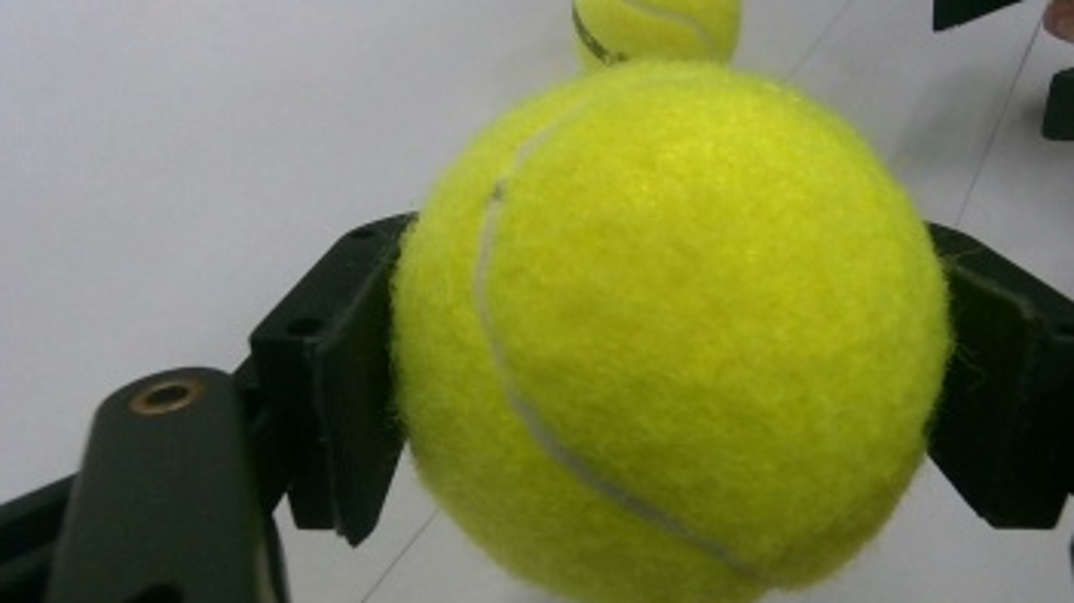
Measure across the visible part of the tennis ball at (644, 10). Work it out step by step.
Physical size ≈ 6.2 cm
Opposite edges: (573, 10), (738, 10)
Size in pixels = 738 - 573 = 165 px
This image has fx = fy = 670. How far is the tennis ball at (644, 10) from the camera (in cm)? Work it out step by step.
Depth = focal length * physical size / size in pixels = 670 * 6.2 / 165 = 25.2 cm
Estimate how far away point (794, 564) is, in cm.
6.1
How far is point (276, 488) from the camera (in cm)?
7.5
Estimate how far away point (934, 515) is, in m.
0.186
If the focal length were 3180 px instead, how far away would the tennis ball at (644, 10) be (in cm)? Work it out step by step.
Depth = focal length * physical size / size in pixels = 3180 * 6.2 / 165 = 119.5 cm
